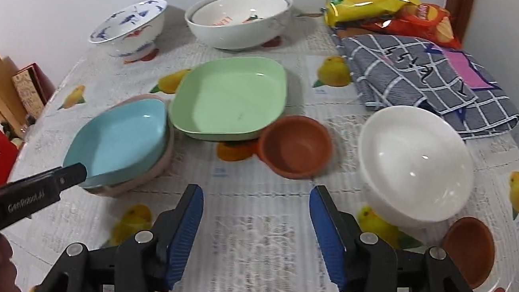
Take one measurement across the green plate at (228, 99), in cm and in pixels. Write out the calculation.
Actual size ≈ 14.7 cm
Edges: (174, 99), (285, 99)
Size in pixels = 285 - 174 = 111 px
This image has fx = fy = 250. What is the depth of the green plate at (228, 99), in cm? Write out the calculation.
Depth = focal length * actual size / size in pixels = 250 * 14.7 / 111 = 33.1 cm
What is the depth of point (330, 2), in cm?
39.9
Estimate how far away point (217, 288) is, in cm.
18.0
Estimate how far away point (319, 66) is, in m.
0.36
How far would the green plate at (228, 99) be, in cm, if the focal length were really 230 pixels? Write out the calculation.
Depth = focal length * actual size / size in pixels = 230 * 14.7 / 111 = 30.5 cm
